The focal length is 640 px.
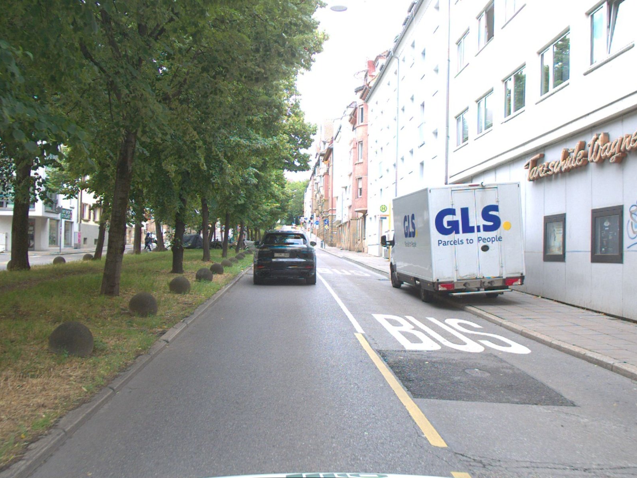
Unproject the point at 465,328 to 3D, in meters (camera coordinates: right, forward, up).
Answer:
(2.73, 12.01, -1.58)

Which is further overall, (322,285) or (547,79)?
(322,285)

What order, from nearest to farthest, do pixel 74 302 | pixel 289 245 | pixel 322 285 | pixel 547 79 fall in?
pixel 74 302 → pixel 547 79 → pixel 289 245 → pixel 322 285

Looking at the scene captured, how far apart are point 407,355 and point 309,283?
11223 mm

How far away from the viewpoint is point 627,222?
41.4 ft

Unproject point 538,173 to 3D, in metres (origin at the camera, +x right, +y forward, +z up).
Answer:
(5.68, 16.70, 1.61)

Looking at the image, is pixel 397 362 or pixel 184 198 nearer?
pixel 397 362

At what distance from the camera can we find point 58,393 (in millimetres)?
5620

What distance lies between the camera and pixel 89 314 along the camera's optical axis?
10.3 m

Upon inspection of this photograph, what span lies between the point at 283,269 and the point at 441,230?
18.6ft

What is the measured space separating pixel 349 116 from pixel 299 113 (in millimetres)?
39475

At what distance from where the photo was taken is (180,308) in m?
12.2

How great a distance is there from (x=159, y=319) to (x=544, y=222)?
10.7m

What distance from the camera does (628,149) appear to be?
1245 cm

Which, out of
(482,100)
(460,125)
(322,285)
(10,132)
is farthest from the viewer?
(460,125)

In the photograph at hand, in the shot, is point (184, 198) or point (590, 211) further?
point (184, 198)

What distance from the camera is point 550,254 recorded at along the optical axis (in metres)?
16.2

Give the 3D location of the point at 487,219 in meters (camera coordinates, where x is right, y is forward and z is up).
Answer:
(3.93, 15.11, 0.43)

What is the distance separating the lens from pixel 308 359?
829 cm

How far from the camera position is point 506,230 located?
1515 cm

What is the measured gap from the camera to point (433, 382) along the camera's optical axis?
7.18 m

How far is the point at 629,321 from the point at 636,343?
286 centimetres

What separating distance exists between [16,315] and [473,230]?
9.88m
